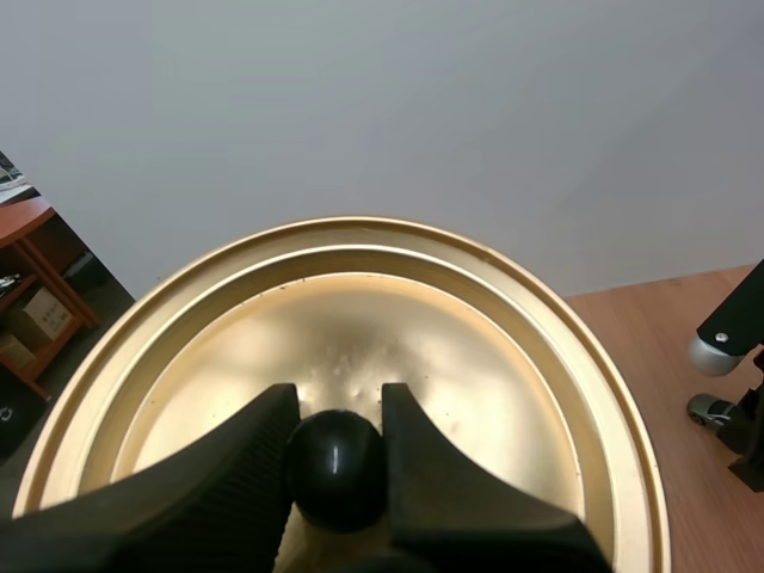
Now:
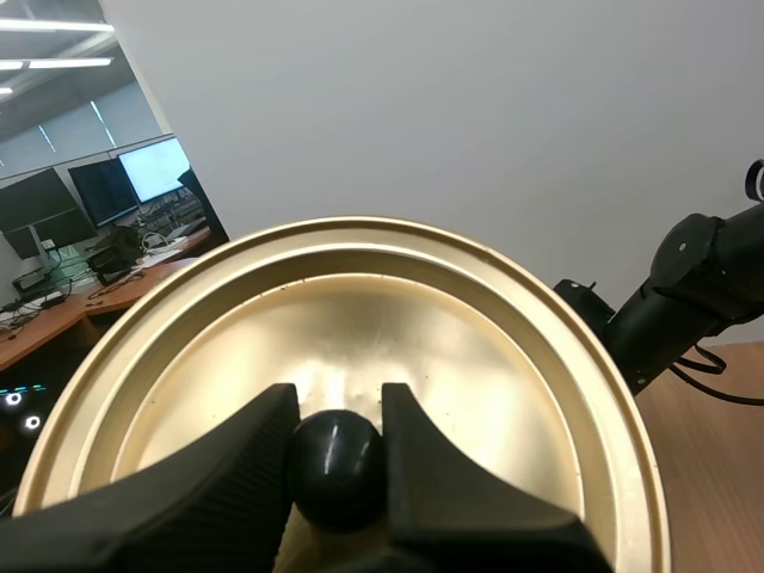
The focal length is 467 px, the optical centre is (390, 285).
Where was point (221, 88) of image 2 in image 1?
out of view
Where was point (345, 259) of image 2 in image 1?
moved
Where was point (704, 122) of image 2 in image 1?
[646, 16]
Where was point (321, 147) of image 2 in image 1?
[140, 53]
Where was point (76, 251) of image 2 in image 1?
out of view
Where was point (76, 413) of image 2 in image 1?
moved
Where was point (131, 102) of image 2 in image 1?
out of view
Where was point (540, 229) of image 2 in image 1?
[447, 160]
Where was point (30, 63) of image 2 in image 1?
out of view
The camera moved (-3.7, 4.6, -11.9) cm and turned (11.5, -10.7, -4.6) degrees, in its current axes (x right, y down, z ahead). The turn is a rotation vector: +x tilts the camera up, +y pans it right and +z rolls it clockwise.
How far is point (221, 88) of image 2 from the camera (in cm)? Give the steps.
In image 1: out of view, so can't triangulate
Depth by eye ≈ 58.0 cm
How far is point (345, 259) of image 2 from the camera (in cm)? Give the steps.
In image 1: it moved, so can't triangulate
Depth by eye ≈ 16.1 cm
